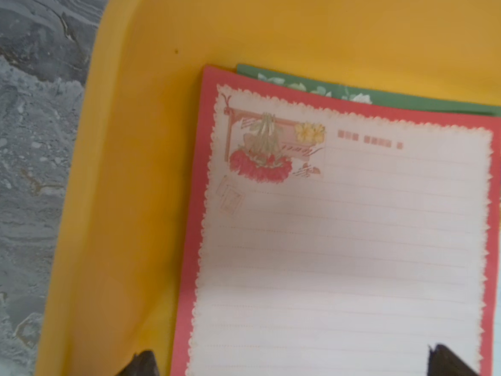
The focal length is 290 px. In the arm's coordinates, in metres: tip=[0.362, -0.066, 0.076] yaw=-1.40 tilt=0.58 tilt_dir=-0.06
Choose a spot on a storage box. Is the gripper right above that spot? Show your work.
Storage box: pixel (290, 13)
Where the gripper would land: (278, 312)
Offset right in the image: about 0.000 m
Offset up in the image: about 0.123 m
Image right, in the arm's axes = (cos(yaw), sin(yaw)) = (cos(-1.40), sin(-1.40)) = (0.170, -0.985)
Image up, in the arm's axes = (-sin(yaw), cos(yaw)) = (0.985, 0.170)
Move = offset right * image right + offset up * image up = 0.000 * (0.170, -0.985) + 0.123 * (0.985, 0.170) = (0.121, 0.021) m
Target = tip + move = (0.362, -0.066) + (0.121, 0.021) = (0.483, -0.045) m
Length of the move = sqrt(0.121^2 + 0.021^2) = 0.123 m
Lined up (within 0.02 m)? 0.123 >= 0.02, so no
